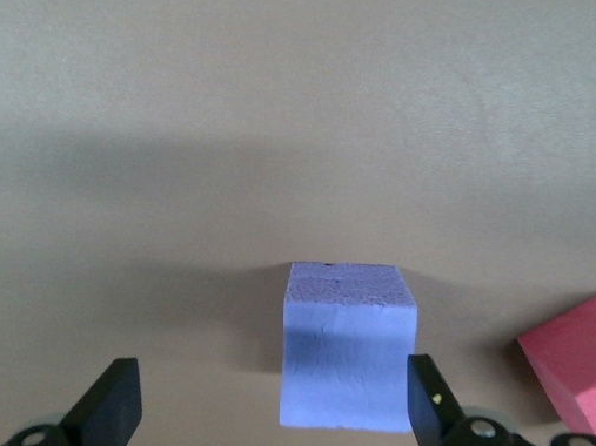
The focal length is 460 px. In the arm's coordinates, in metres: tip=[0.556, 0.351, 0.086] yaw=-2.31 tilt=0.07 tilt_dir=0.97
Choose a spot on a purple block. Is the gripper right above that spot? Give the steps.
Purple block: pixel (350, 312)
Going straight down, the gripper lands at: (284, 322)
Error right in the picture ~ 0.028 m
Error up in the picture ~ 0.005 m
Picture right, in the arm's axes = (cos(yaw), sin(yaw)) = (cos(-2.31), sin(-2.31)) = (-0.674, -0.739)
Picture up, in the arm's axes = (-sin(yaw), cos(yaw)) = (0.739, -0.674)
Move = error right * picture right + error up * picture up = 0.028 * (-0.674, -0.739) + 0.005 * (0.739, -0.674) = (-0.015, -0.024) m
Goal = tip + move = (0.556, 0.351) + (-0.015, -0.024) = (0.541, 0.327) m
Length of the move = sqrt((-0.015)**2 + (-0.024)**2) = 0.028 m
Lined up (within 0.02 m)? 0.028 >= 0.02, so no
